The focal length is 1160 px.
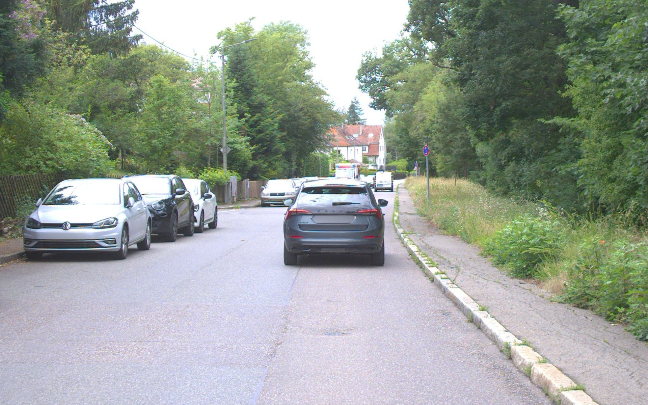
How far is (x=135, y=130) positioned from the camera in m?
36.6

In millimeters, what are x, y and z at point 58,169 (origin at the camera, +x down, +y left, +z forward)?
(-716, 6591, 28919)

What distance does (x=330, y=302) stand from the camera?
13.8 metres

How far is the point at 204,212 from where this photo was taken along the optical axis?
30.2 meters

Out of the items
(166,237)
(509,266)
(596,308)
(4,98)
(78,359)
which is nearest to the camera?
(78,359)

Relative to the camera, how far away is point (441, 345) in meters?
10.3

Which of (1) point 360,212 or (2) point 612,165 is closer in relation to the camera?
(1) point 360,212

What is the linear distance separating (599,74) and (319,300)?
31.8ft

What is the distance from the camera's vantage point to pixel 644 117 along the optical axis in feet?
70.6

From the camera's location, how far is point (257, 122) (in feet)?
238

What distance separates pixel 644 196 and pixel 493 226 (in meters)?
3.68

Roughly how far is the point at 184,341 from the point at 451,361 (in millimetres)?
2508

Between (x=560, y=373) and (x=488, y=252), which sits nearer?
(x=560, y=373)

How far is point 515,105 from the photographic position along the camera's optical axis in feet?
131

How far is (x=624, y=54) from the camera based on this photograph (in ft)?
67.5

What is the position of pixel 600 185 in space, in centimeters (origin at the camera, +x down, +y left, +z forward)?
(-28, -630, 2611)

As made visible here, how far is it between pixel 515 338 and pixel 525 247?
6.89 meters

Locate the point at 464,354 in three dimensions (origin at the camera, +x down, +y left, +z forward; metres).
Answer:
(1.34, -1.24, 10.01)

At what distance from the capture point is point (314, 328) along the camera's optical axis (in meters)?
11.5

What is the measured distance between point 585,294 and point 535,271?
3838 millimetres

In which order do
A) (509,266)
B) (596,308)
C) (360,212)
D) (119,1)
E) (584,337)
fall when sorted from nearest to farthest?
(584,337), (596,308), (509,266), (360,212), (119,1)

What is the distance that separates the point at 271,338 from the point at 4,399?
11.7ft

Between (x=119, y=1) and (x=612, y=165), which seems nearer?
(x=612, y=165)
